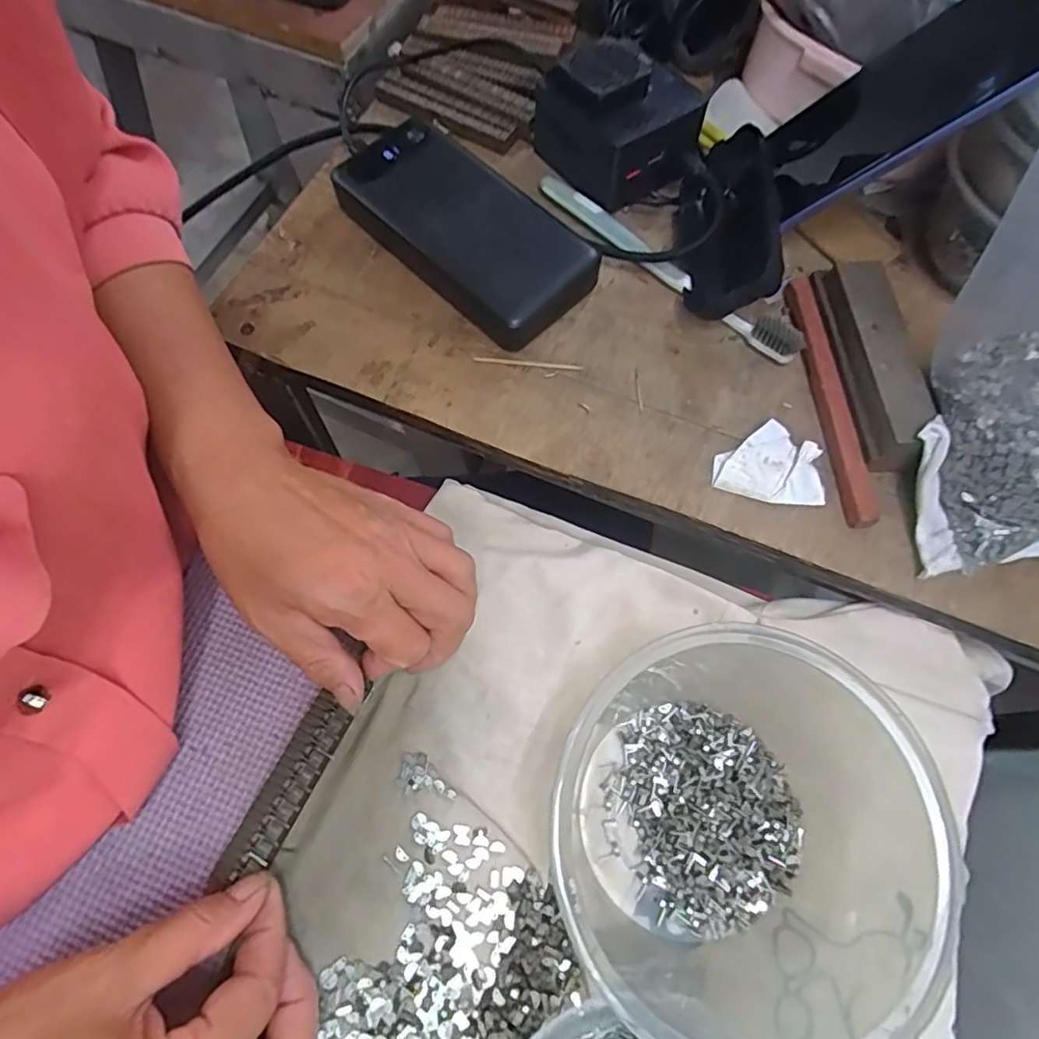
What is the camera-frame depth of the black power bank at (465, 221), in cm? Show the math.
Edge pixels: (366, 145), (563, 315)
True span across the view: about 14.9 cm
Apparent span = sqrt((563 - 366)^2 + (315 - 145)^2) = 260 px
Focal length: about 620 px
Distance = focal length * true span / apparent span = 620 * 14.9 / 260 = 35.5 cm
